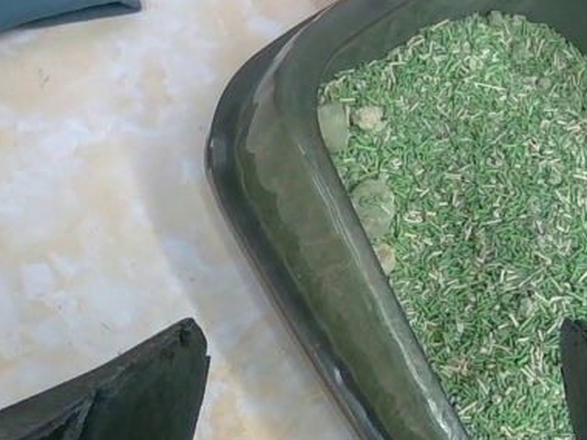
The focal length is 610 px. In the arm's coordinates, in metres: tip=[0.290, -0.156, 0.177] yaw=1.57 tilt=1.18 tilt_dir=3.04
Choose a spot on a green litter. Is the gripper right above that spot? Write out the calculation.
Green litter: pixel (529, 210)
Going straight down, the gripper lands at: (331, 375)
Gap right in the image ~ 0.110 m
Gap up in the image ~ 0.094 m
Image right, in the arm's axes = (cos(yaw), sin(yaw)) = (cos(1.57), sin(1.57)) = (0.001, 1.000)
Image up, in the arm's axes = (-sin(yaw), cos(yaw)) = (-1.000, 0.001)
Move = gap right * image right + gap up * image up = 0.110 * (0.001, 1.000) + 0.094 * (-1.000, 0.001) = (-0.094, 0.110) m
Goal = tip + move = (0.290, -0.156) + (-0.094, 0.110) = (0.196, -0.046) m
Distance to move = sqrt((-0.094)**2 + 0.110**2) = 0.145 m
Lined up (within 0.02 m)? 0.145 >= 0.02, so no
